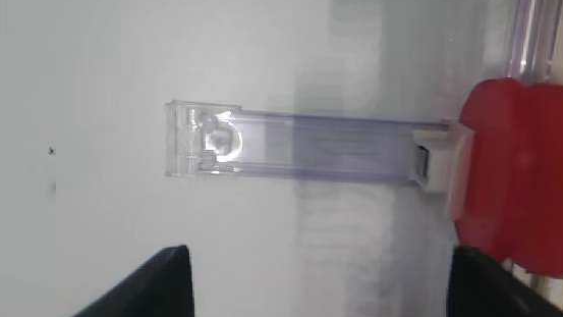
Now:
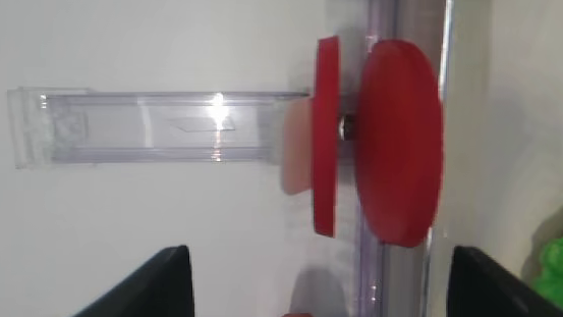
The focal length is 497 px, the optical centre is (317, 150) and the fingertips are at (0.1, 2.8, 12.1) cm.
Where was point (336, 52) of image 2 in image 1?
[517, 94]
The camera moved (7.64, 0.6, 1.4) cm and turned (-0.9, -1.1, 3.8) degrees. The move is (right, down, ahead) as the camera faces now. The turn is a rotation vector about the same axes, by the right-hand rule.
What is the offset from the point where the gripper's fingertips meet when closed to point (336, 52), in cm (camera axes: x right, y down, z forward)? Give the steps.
Same point in image 1: (517, 94)
Lens distortion: small
Corrected for the turn = (517, 94) rotated by (0.9, 1.1, -3.8) degrees = (524, 72)
Shift in x = 524 - 336 = 188 px
Pixels from centre = 524 - 317 = 207 px
Depth = (focal length * move right - pixels from centre * move ahead) / shift = (497 * 7.64 - 207 * 1.4) / 188 = (3797.08 - 289.8) / 188 = 3507.28 / 188 = 18.7 cm
Right of the camera = (x - centre x) * depth / focal length = (336 - 317) * 18.7 / 497 = 0.7 cm
Down from the camera = (y - centre y) * depth / focal length = (52 - 150) * 18.7 / 497 = -3.7 cm
From the fingertips = (right, down, depth) - fingertips = (0.7, -3.7, 18.7) - (0.1, 2.8, 12.1) = (0.6, -6.5, 6.6) cm
Would closing now pinch that exact spot? no
